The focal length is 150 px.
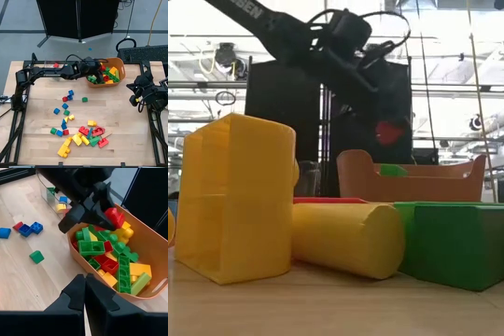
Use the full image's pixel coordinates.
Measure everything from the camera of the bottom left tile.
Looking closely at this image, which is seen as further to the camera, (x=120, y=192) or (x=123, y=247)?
(x=120, y=192)

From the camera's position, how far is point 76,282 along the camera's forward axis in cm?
8.8

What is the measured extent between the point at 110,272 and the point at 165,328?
39.0 centimetres

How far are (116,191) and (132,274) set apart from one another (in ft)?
6.191

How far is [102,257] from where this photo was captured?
1.416ft

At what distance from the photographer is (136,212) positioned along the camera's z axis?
1753 millimetres

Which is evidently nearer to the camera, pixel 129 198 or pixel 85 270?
pixel 85 270

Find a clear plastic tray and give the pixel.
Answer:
(52, 192)

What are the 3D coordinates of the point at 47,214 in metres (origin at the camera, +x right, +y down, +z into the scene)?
(-0.140, -0.141, 0.562)

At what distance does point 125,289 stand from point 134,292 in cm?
2.8

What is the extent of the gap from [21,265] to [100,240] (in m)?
0.251

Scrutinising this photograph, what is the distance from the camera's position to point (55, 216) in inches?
22.08

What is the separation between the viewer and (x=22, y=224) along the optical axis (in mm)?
505

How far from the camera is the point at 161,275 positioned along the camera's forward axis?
0.414 meters

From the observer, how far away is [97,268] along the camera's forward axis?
16.99 inches

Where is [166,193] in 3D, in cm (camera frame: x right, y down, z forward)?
(70.6, -50.4, 136.9)

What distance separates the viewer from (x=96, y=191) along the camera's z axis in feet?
0.986

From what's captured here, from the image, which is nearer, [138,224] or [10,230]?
[138,224]
